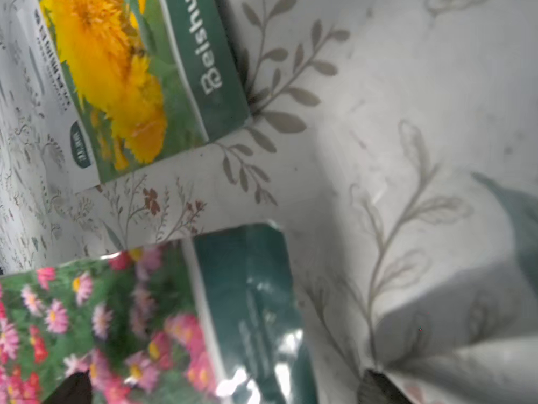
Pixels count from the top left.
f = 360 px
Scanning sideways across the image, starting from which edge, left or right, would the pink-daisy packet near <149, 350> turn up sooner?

left

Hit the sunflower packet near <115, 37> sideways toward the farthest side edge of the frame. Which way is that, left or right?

right

